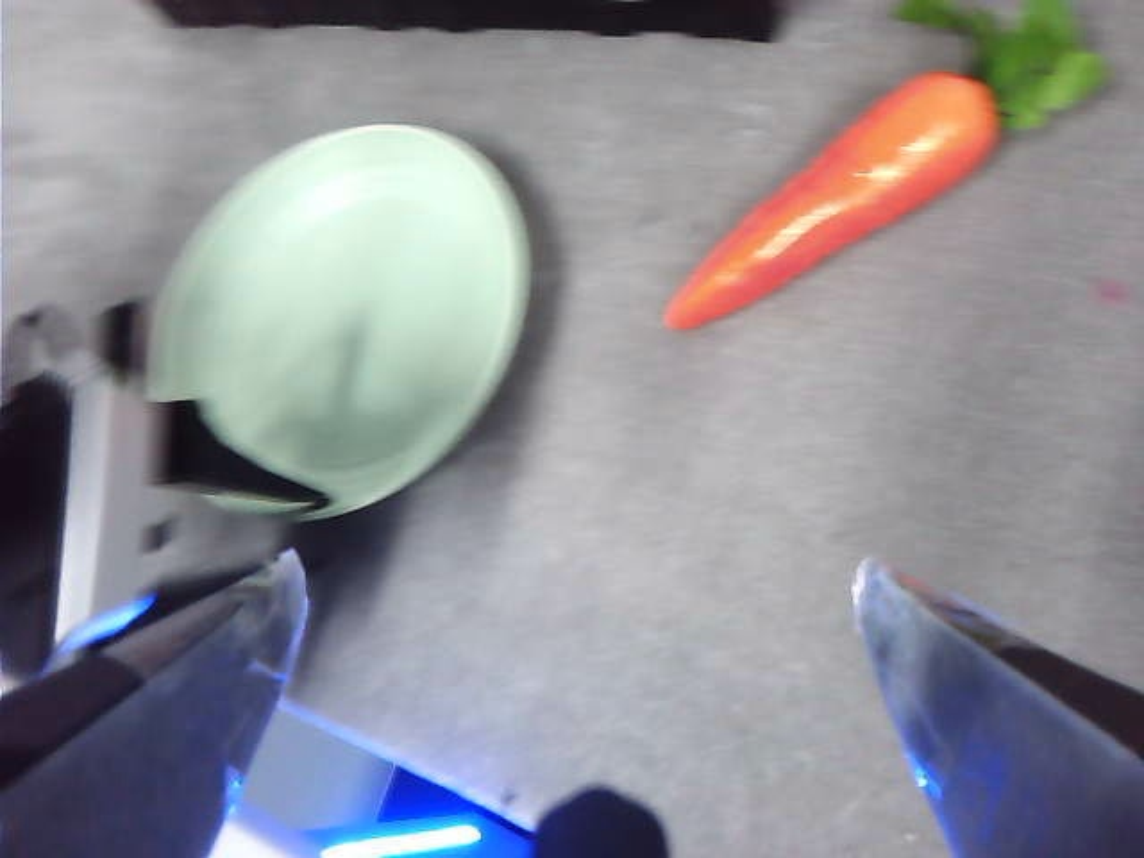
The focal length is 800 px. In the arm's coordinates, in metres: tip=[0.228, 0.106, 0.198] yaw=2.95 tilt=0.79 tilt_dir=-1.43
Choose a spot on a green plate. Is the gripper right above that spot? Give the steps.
Green plate: at (342, 304)
Where the gripper would land: (735, 670)
Offset right in the picture ~ -0.188 m
Offset up in the picture ~ 0.180 m
Picture right, in the arm's axes = (cos(yaw), sin(yaw)) = (cos(2.95), sin(2.95)) = (-0.982, 0.190)
Picture up, in the arm's axes = (-sin(yaw), cos(yaw)) = (-0.190, -0.982)
Move = offset right * picture right + offset up * picture up = -0.188 * (-0.982, 0.190) + 0.180 * (-0.190, -0.982) = (0.150, -0.212) m
New position = tip + move = (0.228, 0.106) + (0.150, -0.212) = (0.378, -0.106) m
Length of the move = sqrt(0.150**2 + (-0.212)**2) = 0.260 m
Lined up (within 0.02 m)? 0.260 >= 0.02, so no
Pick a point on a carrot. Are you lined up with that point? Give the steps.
Carrot: at (841, 179)
Where the gripper would land: (735, 670)
Offset right in the picture ~ 0.056 m
Offset up in the picture ~ 0.176 m
Picture right, in the arm's axes = (cos(yaw), sin(yaw)) = (cos(2.95), sin(2.95)) = (-0.982, 0.190)
Picture up, in the arm's axes = (-sin(yaw), cos(yaw)) = (-0.190, -0.982)
Move = offset right * picture right + offset up * picture up = 0.056 * (-0.982, 0.190) + 0.176 * (-0.190, -0.982) = (-0.088, -0.162) m
New position = tip + move = (0.228, 0.106) + (-0.088, -0.162) = (0.140, -0.056) m
Length of the move = sqrt((-0.088)**2 + (-0.162)**2) = 0.184 m
Lined up (within 0.02 m)? 0.184 >= 0.02, so no
